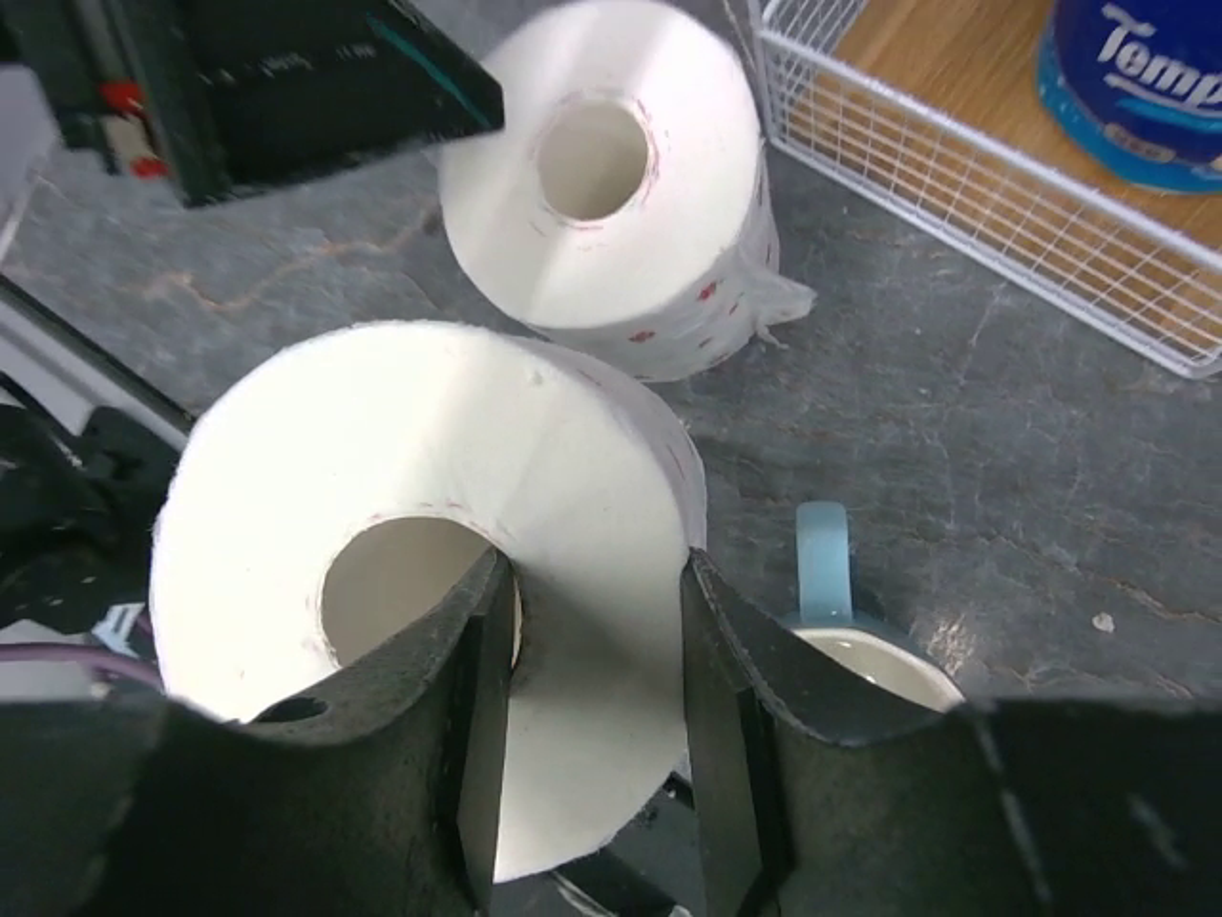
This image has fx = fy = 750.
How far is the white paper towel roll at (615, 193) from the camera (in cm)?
23.9
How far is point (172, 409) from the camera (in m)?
0.425
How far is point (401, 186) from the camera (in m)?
0.394
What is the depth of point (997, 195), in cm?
26.9
